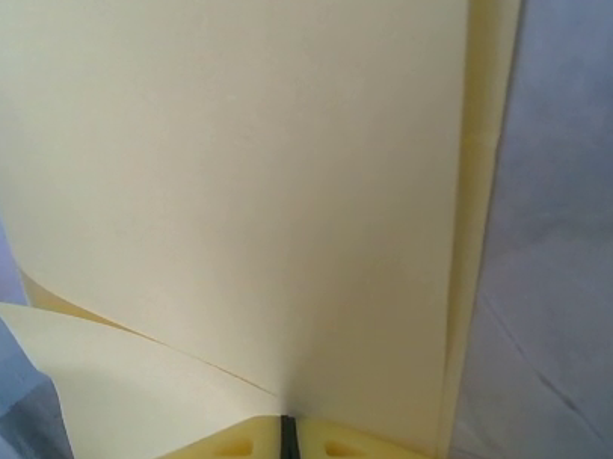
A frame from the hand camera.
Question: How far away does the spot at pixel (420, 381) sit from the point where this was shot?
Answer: 7.4 centimeters

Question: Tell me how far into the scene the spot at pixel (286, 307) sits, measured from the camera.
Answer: 8.3 centimeters

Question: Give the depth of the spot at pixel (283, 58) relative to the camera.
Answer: 6.7 centimeters

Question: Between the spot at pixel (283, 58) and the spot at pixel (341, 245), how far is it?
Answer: 2.3 centimeters

